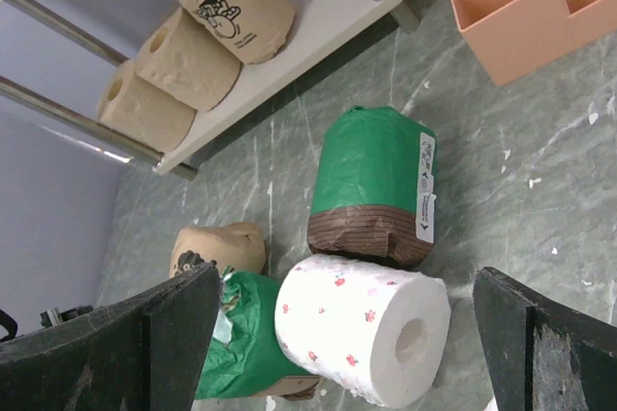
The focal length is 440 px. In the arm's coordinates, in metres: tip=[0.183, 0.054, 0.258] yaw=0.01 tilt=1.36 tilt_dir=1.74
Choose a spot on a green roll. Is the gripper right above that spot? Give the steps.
Green roll: pixel (245, 366)
Where the gripper would land: (559, 352)
Gap right in the picture ≈ -0.226 m
Gap up in the picture ≈ -0.006 m
Picture right, in the arm's axes = (cos(yaw), sin(yaw)) = (cos(0.01), sin(0.01)) = (1.000, 0.010)
Picture up, in the arm's axes = (-sin(yaw), cos(yaw)) = (-0.010, 1.000)
Move = gap right × picture right + gap up × picture up = -0.226 × (1.000, 0.010) + (-0.006) × (-0.010, 1.000) = (-0.226, -0.008) m
New position = tip + move = (0.183, 0.054) + (-0.226, -0.008) = (-0.043, 0.046) m
Length of the move = √((-0.226)² + (-0.008)²) = 0.226 m
Lined up (within 0.02 m)? 0.226 ≥ 0.02, so no
